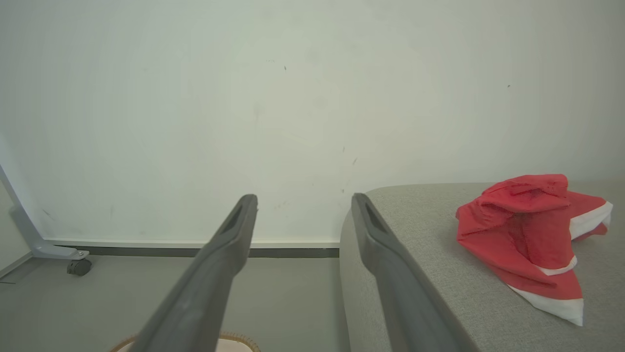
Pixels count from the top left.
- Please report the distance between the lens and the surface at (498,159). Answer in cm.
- The surface at (498,159) sits about 64.4 centimeters away.
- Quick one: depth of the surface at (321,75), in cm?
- I'd say 57.8 centimeters.
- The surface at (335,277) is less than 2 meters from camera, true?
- Yes
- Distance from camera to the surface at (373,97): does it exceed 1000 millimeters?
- No
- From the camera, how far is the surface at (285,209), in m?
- 0.747 meters.
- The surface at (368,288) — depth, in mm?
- Estimated at 357 millimeters.
